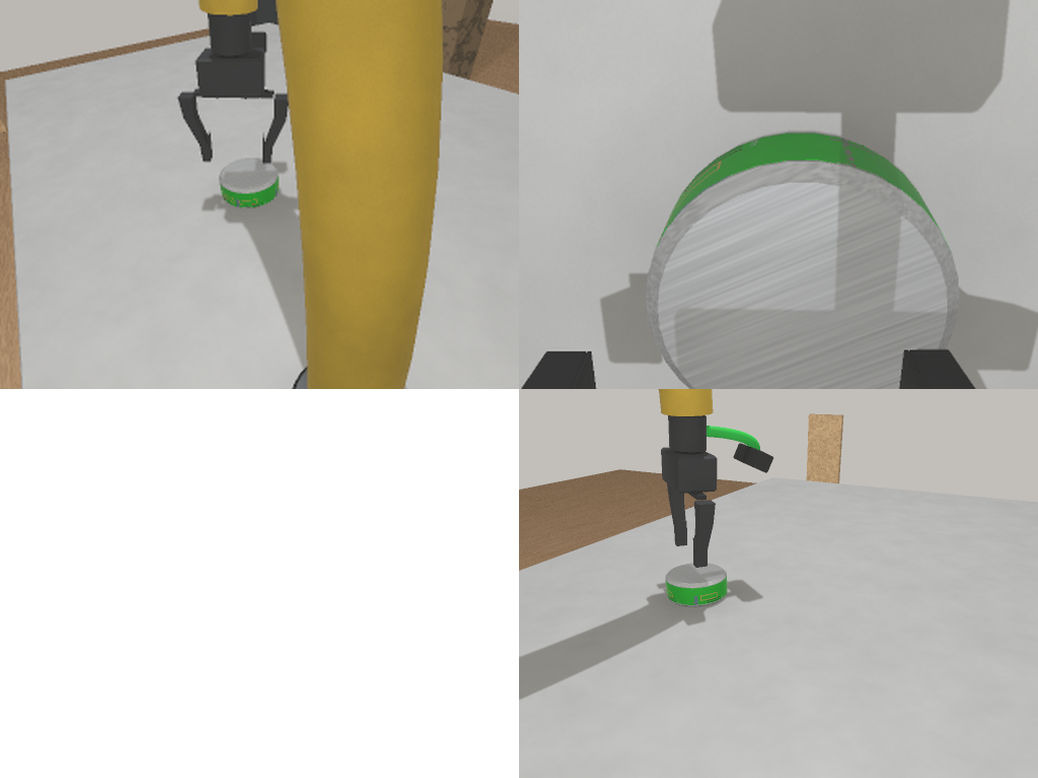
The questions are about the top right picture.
Measured from the camera, the can at pixel x=800, y=282 is 15 cm away.
Point x=765, y=91 lies at roughly 17 cm from the camera.
Measured in 3D, the distance from point x=720, y=226 to point x=853, y=311 is 4 cm.
In the real scene, the can at pixel x=800, y=282 and point x=765, y=91 are separated by 6 cm, point to point.
The 3D distance between point x=807, y=69 and point x=722, y=135 comes to 3 cm.
In this image, the depth of point x=709, y=199 is roughly 15 cm.
Measured from the camera, the farther of point x=720, y=226 and point x=722, y=135 is point x=722, y=135.
Looking through the camera, point x=807, y=69 is about 17 cm away.
